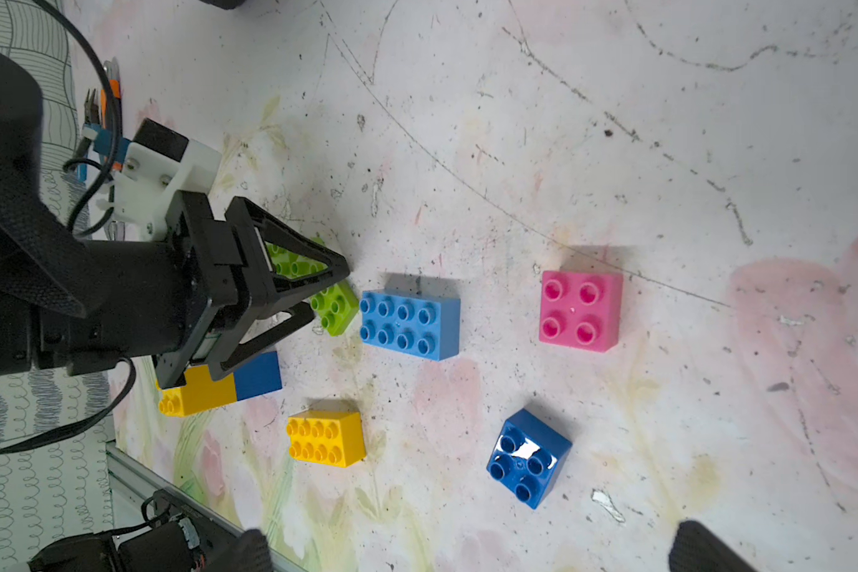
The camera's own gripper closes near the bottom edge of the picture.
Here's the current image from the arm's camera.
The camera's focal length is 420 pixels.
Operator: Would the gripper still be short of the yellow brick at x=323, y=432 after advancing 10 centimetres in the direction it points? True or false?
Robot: true
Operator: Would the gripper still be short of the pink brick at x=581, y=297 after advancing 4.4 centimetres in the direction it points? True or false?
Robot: true
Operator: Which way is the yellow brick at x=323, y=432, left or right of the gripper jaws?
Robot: left
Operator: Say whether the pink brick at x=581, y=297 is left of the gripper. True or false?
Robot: false
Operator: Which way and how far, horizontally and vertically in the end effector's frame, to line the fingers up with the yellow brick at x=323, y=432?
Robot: left 10.5 centimetres and down 12.1 centimetres
